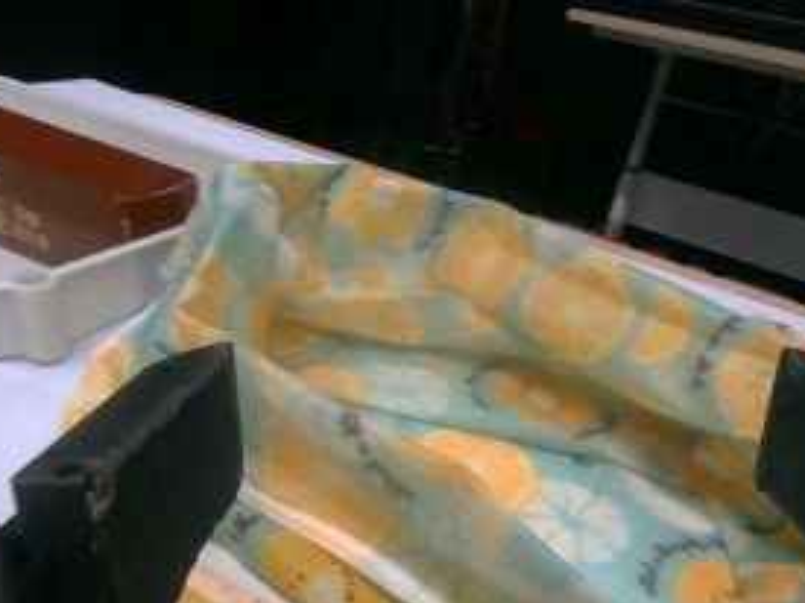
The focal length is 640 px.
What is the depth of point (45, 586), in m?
0.061
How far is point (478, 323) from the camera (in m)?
0.291
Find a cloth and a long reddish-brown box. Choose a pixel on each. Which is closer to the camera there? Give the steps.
Cloth: at (502, 519), depth ≈ 13.1 cm
Long reddish-brown box: at (54, 194), depth ≈ 29.7 cm
Compare the depths: 13.1 < 29.7
Answer: cloth
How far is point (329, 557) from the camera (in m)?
0.177
